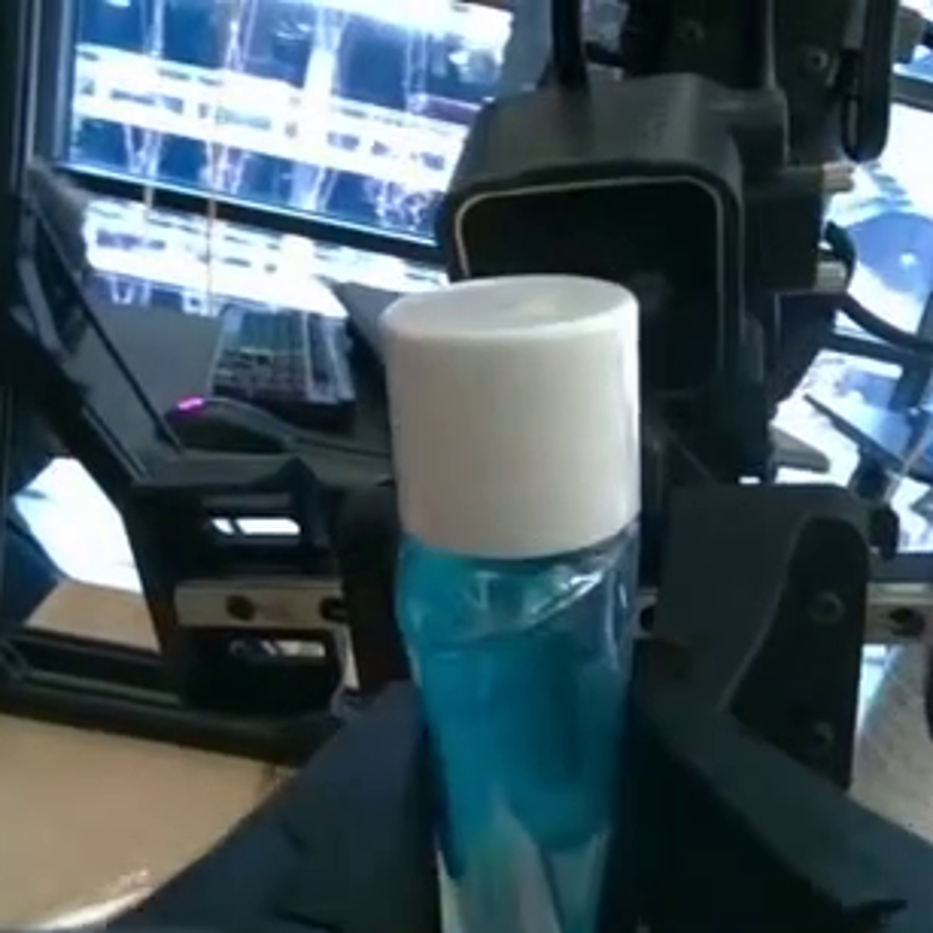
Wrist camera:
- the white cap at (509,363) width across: 2.1 cm
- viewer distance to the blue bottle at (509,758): 9.3 cm
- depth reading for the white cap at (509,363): 8.0 cm
